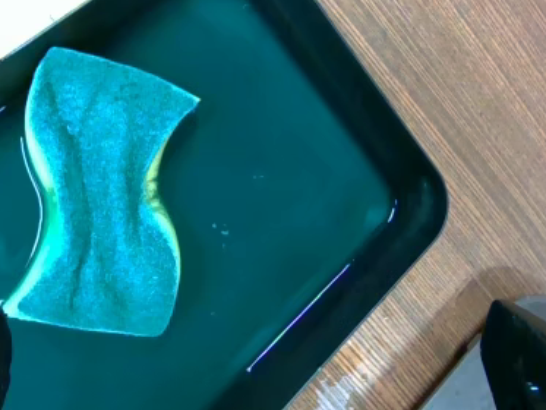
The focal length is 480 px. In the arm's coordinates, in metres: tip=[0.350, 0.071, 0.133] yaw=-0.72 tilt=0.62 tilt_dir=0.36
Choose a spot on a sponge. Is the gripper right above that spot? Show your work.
Sponge: at (103, 211)
Going straight down, the gripper lands at: (159, 259)
Offset right in the picture: about -0.023 m
Offset up in the picture: about 0.021 m
Picture right, in the arm's axes = (cos(yaw), sin(yaw)) = (cos(-0.72), sin(-0.72)) = (0.752, -0.659)
Picture up, in the arm's axes = (-sin(yaw), cos(yaw)) = (0.659, 0.752)
Move = offset right * picture right + offset up * picture up = -0.023 * (0.752, -0.659) + 0.021 * (0.659, 0.752) = (-0.003, 0.031) m
Target = tip + move = (0.350, 0.071) + (-0.003, 0.031) = (0.347, 0.102) m
Distance to move = sqrt((-0.003)^2 + 0.031^2) = 0.031 m
Lined up (within 0.02 m)? 0.031 >= 0.02, so no
